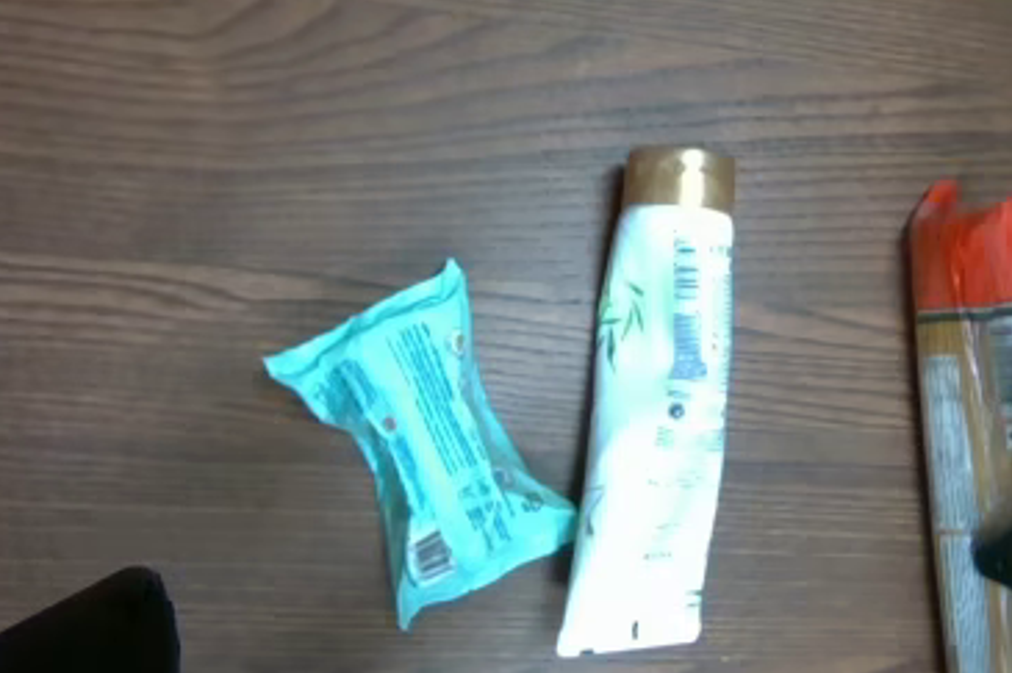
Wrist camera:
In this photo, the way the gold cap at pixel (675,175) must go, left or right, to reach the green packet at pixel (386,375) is left.
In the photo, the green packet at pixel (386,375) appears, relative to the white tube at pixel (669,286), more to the left.
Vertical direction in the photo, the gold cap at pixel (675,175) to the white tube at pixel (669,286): down.
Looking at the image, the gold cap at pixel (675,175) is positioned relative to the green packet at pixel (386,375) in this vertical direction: up.
